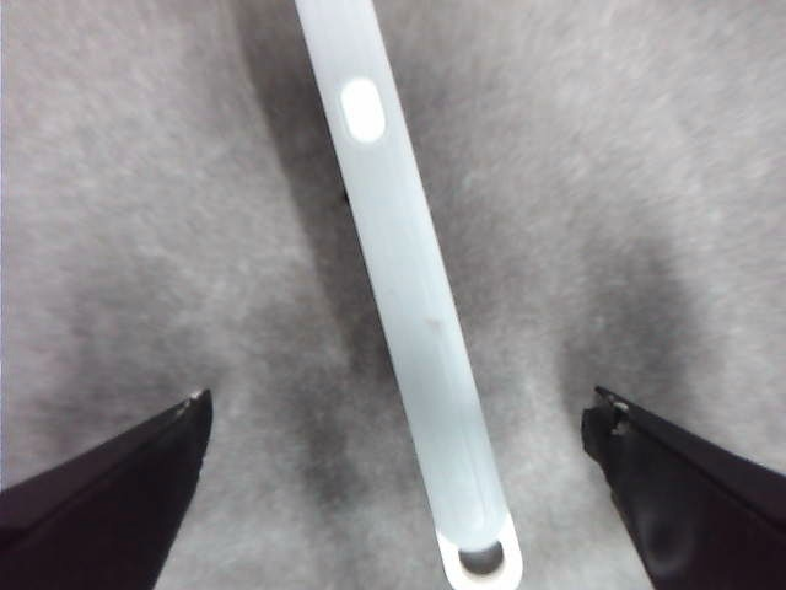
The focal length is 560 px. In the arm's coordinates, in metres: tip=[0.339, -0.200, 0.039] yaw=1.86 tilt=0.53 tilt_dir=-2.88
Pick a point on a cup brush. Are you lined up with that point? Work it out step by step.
Cup brush: at (405, 307)
Where the gripper would land: (405, 425)
Offset right in the picture ≈ -0.001 m
Offset up in the picture ≈ 0.029 m
Picture right, in the arm's axes = (cos(yaw), sin(yaw)) = (cos(1.86), sin(1.86)) = (-0.285, 0.958)
Picture up, in the arm's axes = (-sin(yaw), cos(yaw)) = (-0.958, -0.285)
Move = offset right × picture right + offset up × picture up = -0.001 × (-0.285, 0.958) + 0.029 × (-0.958, -0.285) = (-0.027, -0.009) m
New position = tip + move = (0.339, -0.200) + (-0.027, -0.009) = (0.312, -0.209) m
Length of the move = √((-0.027)² + (-0.009)²) = 0.028 m
Lined up (within 0.02 m)? 0.028 ≥ 0.02, so no
